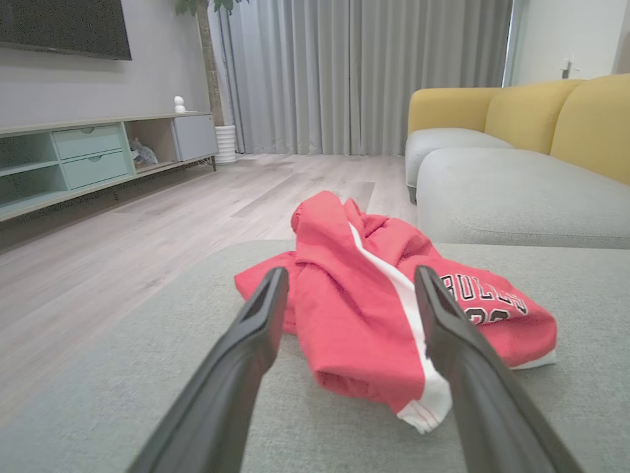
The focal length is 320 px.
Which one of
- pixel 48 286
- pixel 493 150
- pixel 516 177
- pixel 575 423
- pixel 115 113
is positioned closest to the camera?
pixel 575 423

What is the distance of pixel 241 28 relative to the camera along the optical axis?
3.480 meters

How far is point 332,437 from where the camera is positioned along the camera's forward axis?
19.0 centimetres

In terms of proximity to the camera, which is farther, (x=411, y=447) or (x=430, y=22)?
(x=430, y=22)

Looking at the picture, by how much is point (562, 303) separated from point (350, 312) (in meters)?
0.220

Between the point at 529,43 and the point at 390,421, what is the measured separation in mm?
3241

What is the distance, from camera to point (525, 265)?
354mm

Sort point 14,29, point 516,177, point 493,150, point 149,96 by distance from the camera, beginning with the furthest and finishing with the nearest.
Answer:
point 149,96 → point 14,29 → point 493,150 → point 516,177

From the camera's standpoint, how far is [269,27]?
341.8 centimetres

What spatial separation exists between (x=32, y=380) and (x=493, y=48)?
3934 millimetres

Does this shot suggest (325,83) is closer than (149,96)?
No

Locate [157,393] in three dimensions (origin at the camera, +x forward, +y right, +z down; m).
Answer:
(0.242, -0.116, 0.116)

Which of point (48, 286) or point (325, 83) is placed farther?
point (325, 83)

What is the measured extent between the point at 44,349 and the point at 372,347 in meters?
1.032

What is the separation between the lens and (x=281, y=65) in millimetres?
3523

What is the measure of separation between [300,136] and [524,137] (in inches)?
99.38

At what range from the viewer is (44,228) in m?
1.754

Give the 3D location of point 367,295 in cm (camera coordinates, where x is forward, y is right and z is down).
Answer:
(21.4, 3.6, 4.0)

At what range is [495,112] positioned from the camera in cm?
219.5

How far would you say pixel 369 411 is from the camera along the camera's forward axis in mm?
201

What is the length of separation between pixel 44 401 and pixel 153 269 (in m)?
1.072

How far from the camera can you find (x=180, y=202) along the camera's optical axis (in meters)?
2.097

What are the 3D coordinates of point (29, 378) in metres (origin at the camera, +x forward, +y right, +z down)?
(0.777, -0.667, 0.333)
